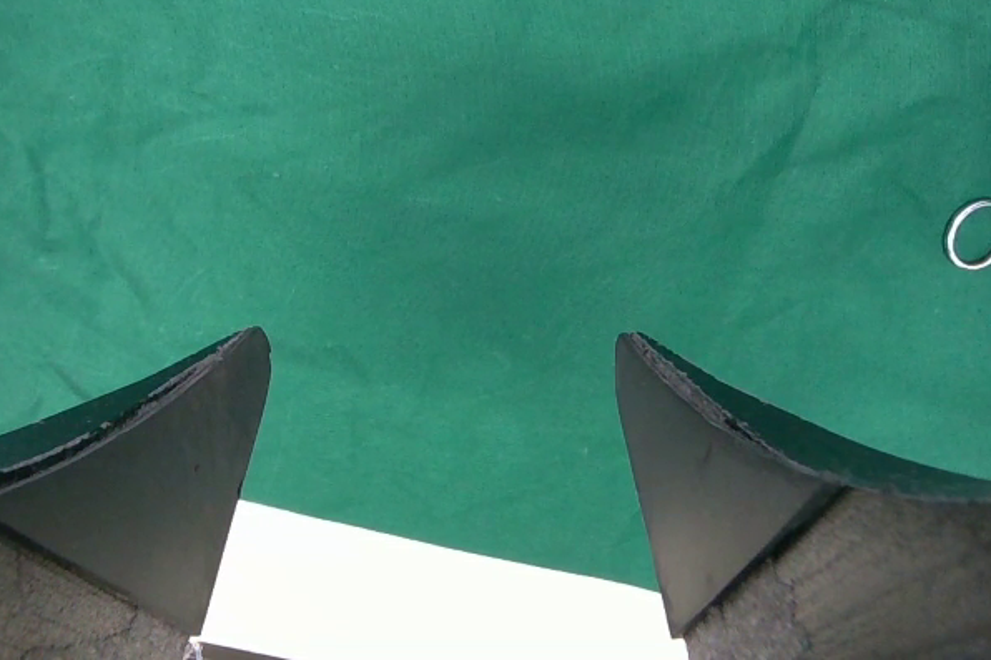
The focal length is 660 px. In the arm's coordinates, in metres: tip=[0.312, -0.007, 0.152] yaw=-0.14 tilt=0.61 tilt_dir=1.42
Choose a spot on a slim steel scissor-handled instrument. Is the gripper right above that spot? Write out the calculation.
Slim steel scissor-handled instrument: at (970, 210)
Going straight down, the gripper lands at: (456, 221)
Error right in the image ≈ 0.219 m
Error up in the image ≈ 0.006 m
Image right, in the arm's axes = (cos(yaw), sin(yaw)) = (cos(-0.14), sin(-0.14)) = (0.990, -0.140)
Image up, in the arm's axes = (-sin(yaw), cos(yaw)) = (0.140, 0.990)
Move = error right × image right + error up × image up = 0.219 × (0.990, -0.140) + 0.006 × (0.140, 0.990) = (0.218, -0.025) m
Target = tip + move = (0.312, -0.007) + (0.218, -0.025) = (0.530, -0.032) m
Distance to move = √(0.218² + (-0.025)²) = 0.219 m
Lined up (within 0.02 m)? 0.219 ≥ 0.02, so no
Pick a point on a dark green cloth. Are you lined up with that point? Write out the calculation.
Dark green cloth: at (441, 123)
Going straight down, the gripper lands at: (456, 221)
Error right in the image ≈ -0.006 m
Error up in the image ≈ 0.041 m
Image right, in the arm's axes = (cos(yaw), sin(yaw)) = (cos(-0.14), sin(-0.14)) = (0.990, -0.140)
Image up, in the arm's axes = (-sin(yaw), cos(yaw)) = (0.140, 0.990)
Move = error right × image right + error up × image up = -0.006 × (0.990, -0.140) + 0.041 × (0.140, 0.990) = (0.000, 0.041) m
Target = tip + move = (0.312, -0.007) + (0.000, 0.041) = (0.312, 0.034) m
Distance to move = √(0.000² + 0.041²) = 0.041 m
Lined up (within 0.02 m)? 0.041 ≥ 0.02, so no
